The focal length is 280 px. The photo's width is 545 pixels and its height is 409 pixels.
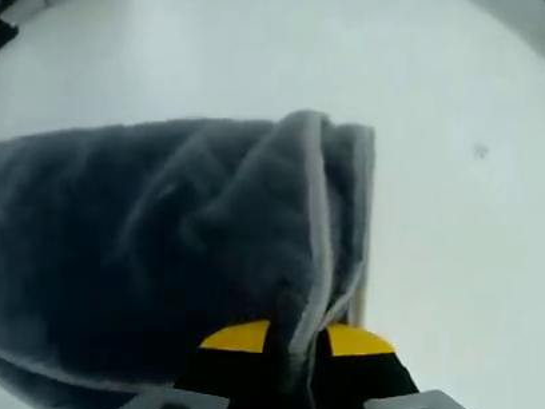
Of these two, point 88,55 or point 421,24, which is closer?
point 88,55

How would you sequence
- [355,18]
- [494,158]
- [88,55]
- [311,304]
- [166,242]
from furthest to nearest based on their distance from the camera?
[355,18] → [88,55] → [494,158] → [166,242] → [311,304]

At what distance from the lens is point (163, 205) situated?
12.5 centimetres

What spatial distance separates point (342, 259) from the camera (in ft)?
0.37

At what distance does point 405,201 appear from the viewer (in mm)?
164

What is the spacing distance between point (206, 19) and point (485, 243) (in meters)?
0.34

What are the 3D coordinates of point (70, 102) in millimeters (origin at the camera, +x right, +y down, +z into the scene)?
(-186, -90, 197)

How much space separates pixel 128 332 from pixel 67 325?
0.120ft

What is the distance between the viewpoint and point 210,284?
0.370 ft

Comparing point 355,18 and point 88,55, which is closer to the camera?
point 88,55

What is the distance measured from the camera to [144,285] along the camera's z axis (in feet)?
0.37

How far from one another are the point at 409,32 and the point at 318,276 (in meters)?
0.35

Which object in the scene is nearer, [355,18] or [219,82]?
[219,82]

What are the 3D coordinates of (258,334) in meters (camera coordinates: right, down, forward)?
(-0.005, 0.044, 0.088)

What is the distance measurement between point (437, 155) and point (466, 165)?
1.15 inches

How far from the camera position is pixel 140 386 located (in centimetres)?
9.2

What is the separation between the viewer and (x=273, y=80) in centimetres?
21.1

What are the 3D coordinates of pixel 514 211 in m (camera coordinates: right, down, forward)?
(0.192, 0.008, 0.165)

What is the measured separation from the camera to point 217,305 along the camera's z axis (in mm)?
110

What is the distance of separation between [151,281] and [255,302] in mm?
46

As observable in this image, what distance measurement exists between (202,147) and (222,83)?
0.324ft

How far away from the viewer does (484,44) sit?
0.32 metres

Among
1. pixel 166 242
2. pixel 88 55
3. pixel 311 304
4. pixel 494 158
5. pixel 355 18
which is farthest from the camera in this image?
pixel 355 18
